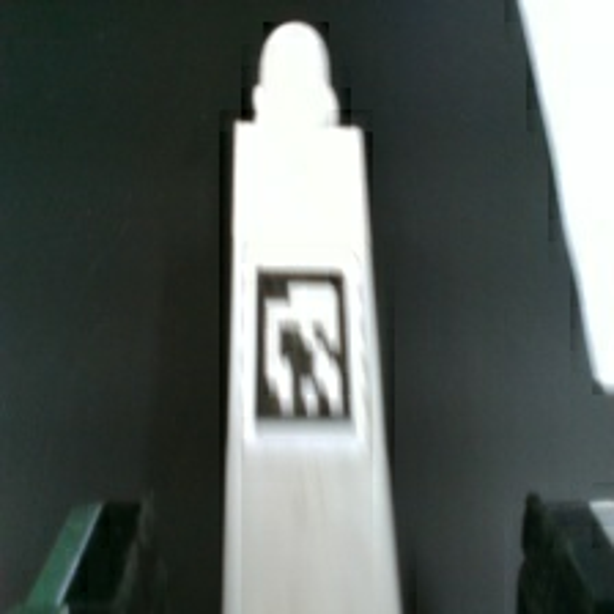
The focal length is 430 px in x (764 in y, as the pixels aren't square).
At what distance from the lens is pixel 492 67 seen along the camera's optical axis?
15.9cm

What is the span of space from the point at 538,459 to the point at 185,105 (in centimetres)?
12.3

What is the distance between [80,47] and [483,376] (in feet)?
0.470

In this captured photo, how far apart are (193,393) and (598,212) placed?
0.134 meters

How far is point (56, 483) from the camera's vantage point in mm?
108

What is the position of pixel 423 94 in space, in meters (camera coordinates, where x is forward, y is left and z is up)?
(0.153, -0.039, 0.041)

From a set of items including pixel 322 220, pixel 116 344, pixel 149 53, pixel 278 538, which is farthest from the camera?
pixel 149 53

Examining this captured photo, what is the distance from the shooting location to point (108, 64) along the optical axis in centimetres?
14.6

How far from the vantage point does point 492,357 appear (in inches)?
4.99

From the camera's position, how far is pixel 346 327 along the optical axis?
9.2 cm

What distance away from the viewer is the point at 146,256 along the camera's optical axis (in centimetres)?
12.8

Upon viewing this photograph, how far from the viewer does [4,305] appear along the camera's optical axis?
12.0 centimetres

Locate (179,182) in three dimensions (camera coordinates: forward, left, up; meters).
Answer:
(0.135, 0.041, 0.021)

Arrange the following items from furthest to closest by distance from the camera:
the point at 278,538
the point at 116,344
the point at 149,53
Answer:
the point at 149,53, the point at 116,344, the point at 278,538

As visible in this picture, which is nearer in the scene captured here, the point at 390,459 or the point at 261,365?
the point at 261,365

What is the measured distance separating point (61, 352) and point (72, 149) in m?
0.040

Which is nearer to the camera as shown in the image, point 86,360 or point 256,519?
point 256,519

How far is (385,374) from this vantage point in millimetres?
123

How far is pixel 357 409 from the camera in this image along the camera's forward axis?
0.285ft

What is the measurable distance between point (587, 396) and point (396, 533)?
0.206 feet

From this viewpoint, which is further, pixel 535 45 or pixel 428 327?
pixel 535 45

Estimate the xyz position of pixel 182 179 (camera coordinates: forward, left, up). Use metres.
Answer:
(0.136, 0.040, 0.022)

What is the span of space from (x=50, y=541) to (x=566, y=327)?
0.476 ft
